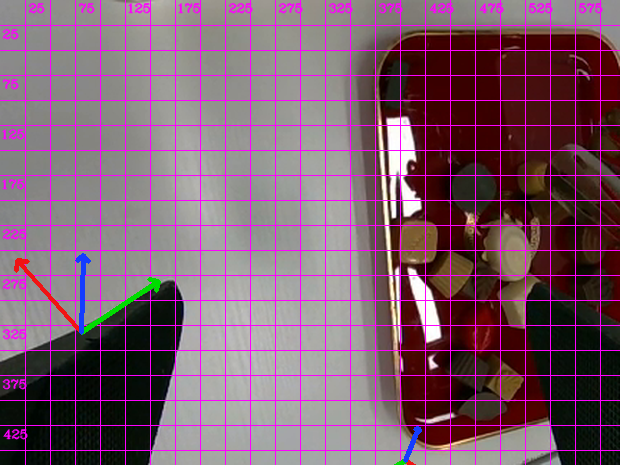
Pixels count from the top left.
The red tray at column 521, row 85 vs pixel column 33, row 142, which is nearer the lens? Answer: pixel column 33, row 142
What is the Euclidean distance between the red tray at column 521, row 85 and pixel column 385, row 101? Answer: 0.094 meters
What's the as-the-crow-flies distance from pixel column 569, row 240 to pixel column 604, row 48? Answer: 0.121 meters
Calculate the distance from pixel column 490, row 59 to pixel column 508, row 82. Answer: 0.019 meters
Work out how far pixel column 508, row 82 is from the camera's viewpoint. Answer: 0.331 meters
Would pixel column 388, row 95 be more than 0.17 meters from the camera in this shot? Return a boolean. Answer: true
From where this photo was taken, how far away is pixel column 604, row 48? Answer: 0.326 meters
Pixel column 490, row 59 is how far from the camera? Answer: 0.326 meters
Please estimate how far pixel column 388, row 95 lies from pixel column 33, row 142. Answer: 0.177 meters
